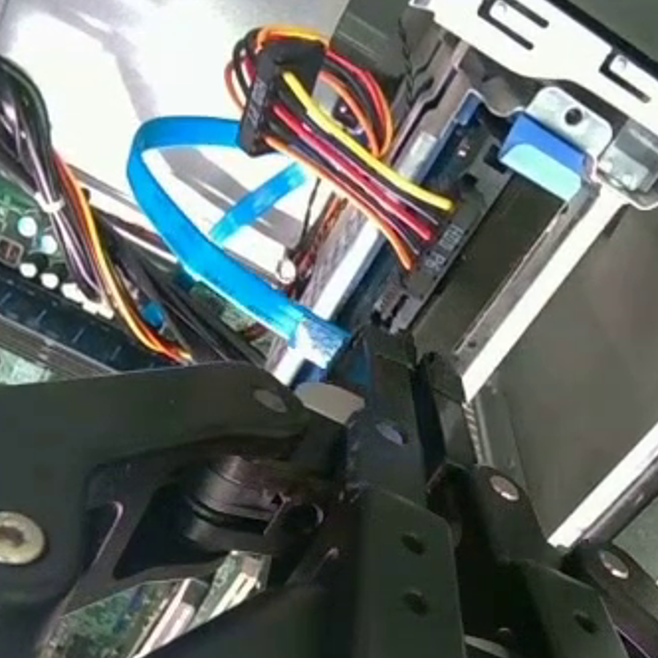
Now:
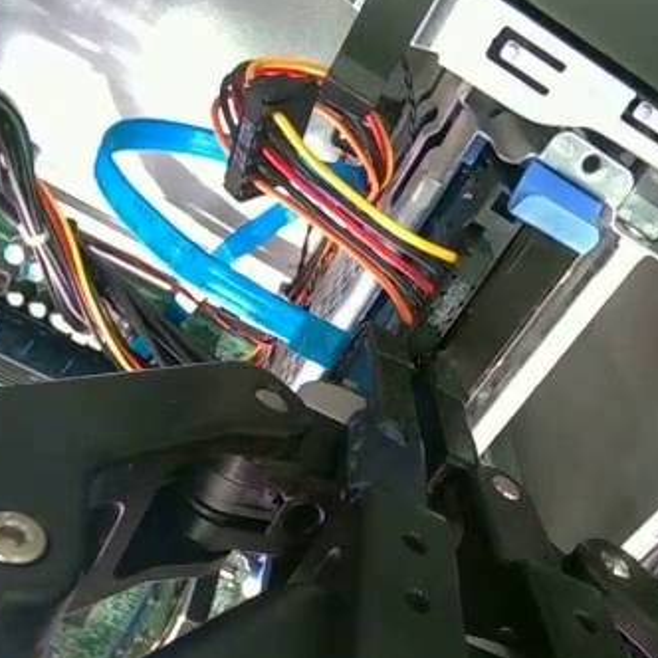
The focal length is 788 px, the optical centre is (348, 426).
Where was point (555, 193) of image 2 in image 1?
[541, 142]
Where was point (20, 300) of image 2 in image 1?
[33, 271]
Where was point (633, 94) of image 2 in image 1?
[609, 48]
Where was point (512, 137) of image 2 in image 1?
[501, 95]
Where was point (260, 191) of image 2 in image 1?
[271, 147]
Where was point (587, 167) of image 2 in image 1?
[570, 119]
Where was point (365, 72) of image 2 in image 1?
[368, 28]
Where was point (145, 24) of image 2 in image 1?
[153, 5]
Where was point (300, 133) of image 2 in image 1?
[308, 93]
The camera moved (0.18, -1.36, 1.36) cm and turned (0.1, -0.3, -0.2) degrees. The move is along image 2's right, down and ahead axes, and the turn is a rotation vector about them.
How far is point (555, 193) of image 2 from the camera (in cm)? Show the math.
Same point in image 1: (541, 142)
Lens distortion: small
Without the rotation = (541, 142) rotated by (-0.1, 0.3, 0.2) degrees = (546, 144)
Disparity in y = 144 - 193 = -49 px
Pixels from centre = 144 - 426 = -282 px
Depth = (focal length × move down - pixels from centre × move ahead) / disparity = (788 × (-1.36) - (-282) × 1.36) / (-49) = (-1071.68 - (-383.52)) / (-49) = -688.16 / (-49) = 14.0 cm
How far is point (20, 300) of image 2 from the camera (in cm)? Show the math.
Same point in image 1: (33, 271)
Lens distortion: small
Without the rotation = (33, 271) rotated by (-0.1, 0.3, 0.2) degrees = (38, 272)
Disparity in y = 272 - 300 = -28 px
Pixels from centre = 272 - 426 = -154 px
Depth = (focal length × move down - pixels from centre × move ahead) / disparity = (788 × (-1.36) - (-154) × 1.36) / (-28) = (-1071.68 - (-209.44)) / (-28) = -862.24 / (-28) = 30.8 cm
